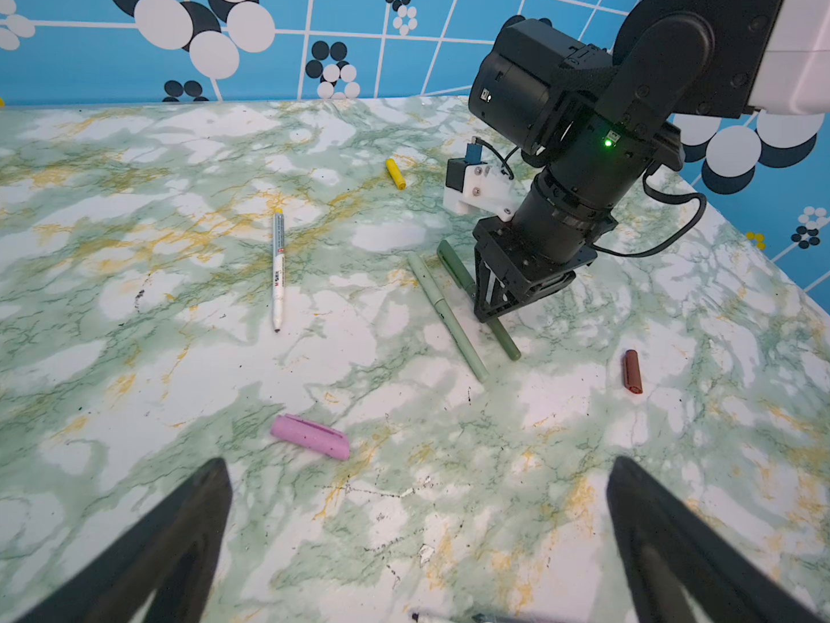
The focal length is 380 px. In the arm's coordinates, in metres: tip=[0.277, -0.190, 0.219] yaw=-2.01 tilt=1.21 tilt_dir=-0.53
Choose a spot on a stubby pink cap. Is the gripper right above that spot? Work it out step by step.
Stubby pink cap: at (310, 436)
Spot straight below the gripper: (337, 568)
Error right in the picture: about -0.028 m
Error up in the picture: about 0.069 m
Picture right, in the arm's axes = (cos(yaw), sin(yaw)) = (cos(-2.01), sin(-2.01)) = (-0.425, -0.905)
Picture up, in the arm's axes = (-sin(yaw), cos(yaw)) = (0.905, -0.425)
Move = error right * picture right + error up * picture up = -0.028 * (-0.425, -0.905) + 0.069 * (0.905, -0.425) = (0.074, -0.004) m
Target = tip + move = (0.277, -0.190) + (0.074, -0.004) = (0.351, -0.194) m
Length of the move = sqrt(0.074^2 + (-0.004)^2) = 0.074 m
Lined up (within 0.02 m)? 0.074 >= 0.02, so no
